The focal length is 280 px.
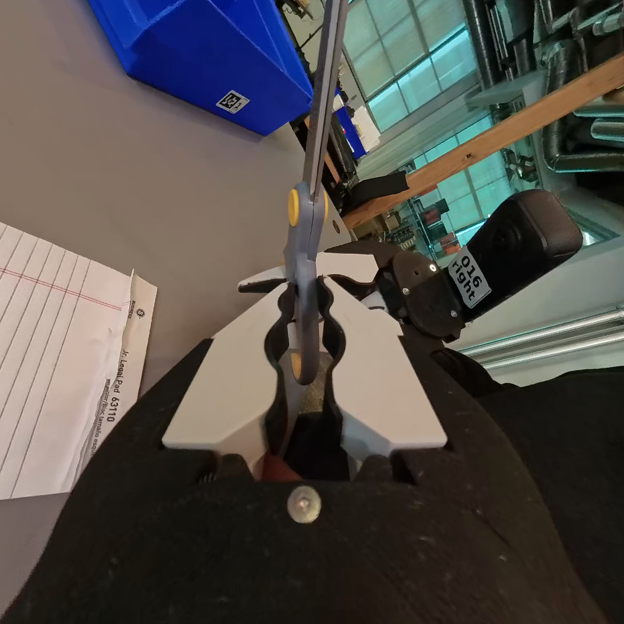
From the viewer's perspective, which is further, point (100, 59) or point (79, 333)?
point (100, 59)

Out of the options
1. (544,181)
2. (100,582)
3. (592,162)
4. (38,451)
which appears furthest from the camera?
(544,181)

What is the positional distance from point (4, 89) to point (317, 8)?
7.11 m

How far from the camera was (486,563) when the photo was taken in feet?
0.14

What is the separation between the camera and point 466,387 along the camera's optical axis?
0.33m

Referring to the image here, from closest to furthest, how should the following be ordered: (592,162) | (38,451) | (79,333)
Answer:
(38,451) → (79,333) → (592,162)

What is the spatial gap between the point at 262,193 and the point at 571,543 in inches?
17.89

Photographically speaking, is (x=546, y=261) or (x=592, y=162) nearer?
(x=546, y=261)

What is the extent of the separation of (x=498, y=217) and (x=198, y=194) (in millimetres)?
267

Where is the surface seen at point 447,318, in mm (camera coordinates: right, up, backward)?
(99, -5, -207)

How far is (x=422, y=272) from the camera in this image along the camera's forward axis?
0.715 feet

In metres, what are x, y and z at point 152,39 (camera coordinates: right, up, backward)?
(-0.134, 0.229, -0.236)

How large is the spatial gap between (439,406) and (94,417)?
0.17 m

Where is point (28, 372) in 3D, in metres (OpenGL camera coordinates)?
(-0.138, -0.029, -0.135)

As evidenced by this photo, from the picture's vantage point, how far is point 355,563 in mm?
44

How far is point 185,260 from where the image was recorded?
24.6 centimetres

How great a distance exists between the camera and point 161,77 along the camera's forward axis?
0.28 metres

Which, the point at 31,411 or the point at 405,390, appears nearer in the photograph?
the point at 405,390

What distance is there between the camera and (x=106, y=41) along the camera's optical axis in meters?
0.26

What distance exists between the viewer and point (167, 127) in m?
0.29

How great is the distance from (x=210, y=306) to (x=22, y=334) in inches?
4.94

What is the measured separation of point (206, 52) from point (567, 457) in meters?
0.46

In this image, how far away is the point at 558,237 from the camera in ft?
0.47
